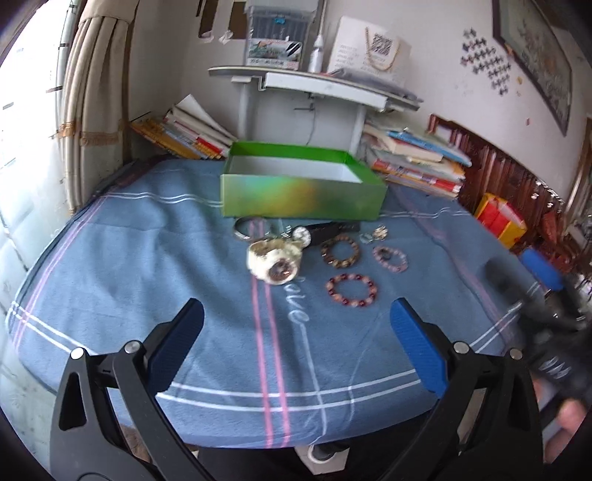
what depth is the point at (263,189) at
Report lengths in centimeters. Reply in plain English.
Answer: Roughly 33.1 cm from the viewpoint.
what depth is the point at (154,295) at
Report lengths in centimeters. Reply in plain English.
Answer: Roughly 20.9 cm from the viewpoint.
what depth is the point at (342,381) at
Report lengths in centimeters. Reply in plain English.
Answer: Roughly 17.0 cm from the viewpoint.
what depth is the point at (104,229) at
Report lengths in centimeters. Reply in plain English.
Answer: Roughly 27.2 cm from the viewpoint.
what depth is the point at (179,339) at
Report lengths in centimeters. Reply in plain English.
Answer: Roughly 7.8 cm from the viewpoint.
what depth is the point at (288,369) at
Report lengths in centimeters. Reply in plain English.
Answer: Roughly 17.5 cm from the viewpoint.
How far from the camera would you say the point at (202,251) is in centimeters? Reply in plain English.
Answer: Roughly 27.7 cm.
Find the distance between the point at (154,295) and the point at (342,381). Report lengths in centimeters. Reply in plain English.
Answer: Around 21.0 cm, point to point.
